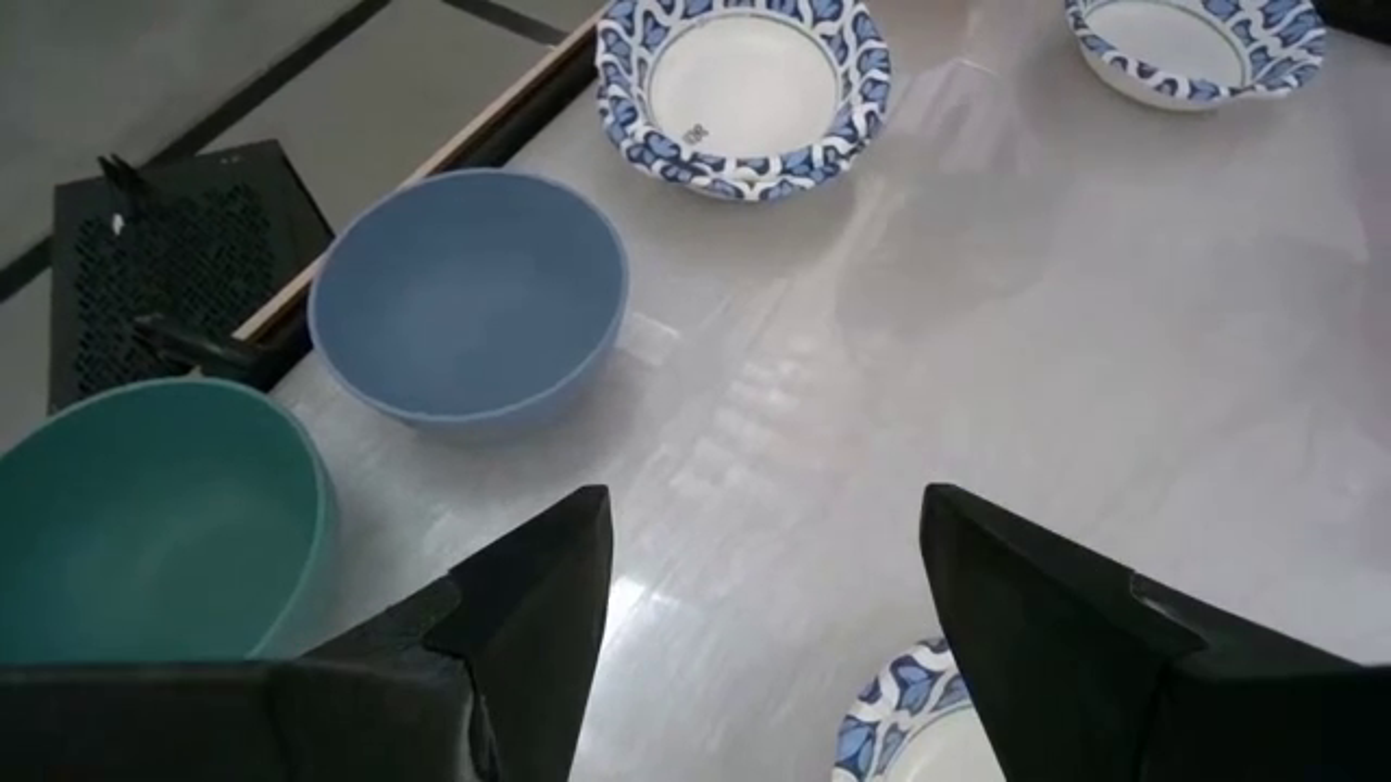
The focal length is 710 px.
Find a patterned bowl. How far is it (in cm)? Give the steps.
Position in the image: (742, 79)
Edges: (598, 101), (885, 101)
Size in pixels = 885 - 598 = 287 px
Real size ≈ 18.5 cm
Depth = focal length · real size / size in pixels = 710 · 18.5 / 287 = 45.8 cm
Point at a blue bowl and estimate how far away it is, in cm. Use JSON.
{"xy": [470, 285], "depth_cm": 40.6}
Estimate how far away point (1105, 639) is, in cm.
6.5
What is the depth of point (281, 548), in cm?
34.2
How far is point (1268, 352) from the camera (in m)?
0.44
